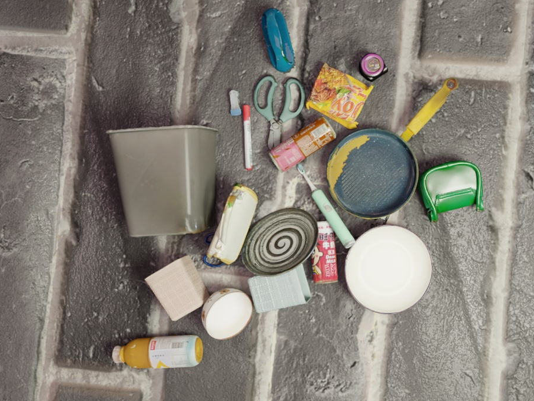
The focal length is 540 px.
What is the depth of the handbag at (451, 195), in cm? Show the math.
Edges: (421, 197), (482, 182)
Physical span across the line of sight ~ 13.3 cm
Span in the image = sqrt((482 - 421)**2 + (197 - 182)**2) = 63 px
Depth = focal length * physical span / span in the image = 540 * 13.3 / 63 = 114.0 cm
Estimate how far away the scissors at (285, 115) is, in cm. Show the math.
Edges: (269, 74), (269, 149)
Physical span across the line of sight ~ 16.7 cm
Span in the image = 149 - 74 = 75 px
Depth = focal length * physical span / span in the image = 540 * 16.7 / 75 = 120.2 cm
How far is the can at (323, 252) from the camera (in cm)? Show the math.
Edges: (321, 221), (326, 283)
Physical span across the line of sight ~ 13.6 cm
Span in the image = sqrt((326 - 321)**2 + (283 - 221)**2) = 62 px
Depth = focal length * physical span / span in the image = 540 * 13.6 / 62 = 118.5 cm
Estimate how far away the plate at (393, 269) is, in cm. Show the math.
Edges: (388, 225), (388, 313)
Physical span across the line of sight ~ 19.1 cm
Span in the image = 313 - 225 = 88 px
Depth = focal length * physical span / span in the image = 540 * 19.1 / 88 = 117.2 cm
